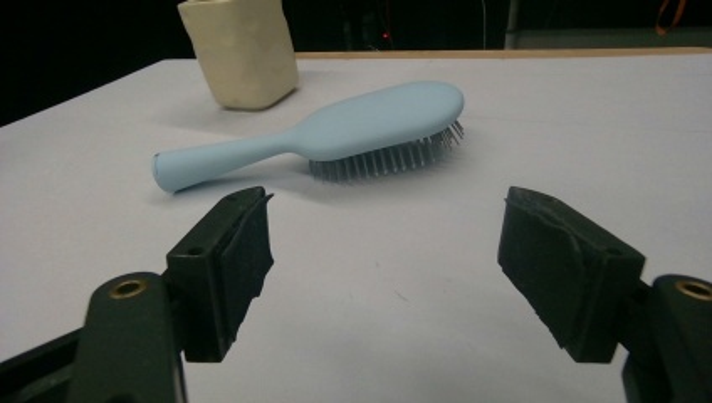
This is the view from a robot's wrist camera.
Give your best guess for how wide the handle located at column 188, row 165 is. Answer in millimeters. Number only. 23
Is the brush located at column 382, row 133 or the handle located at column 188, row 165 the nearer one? brush
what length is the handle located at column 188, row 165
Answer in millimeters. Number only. 94
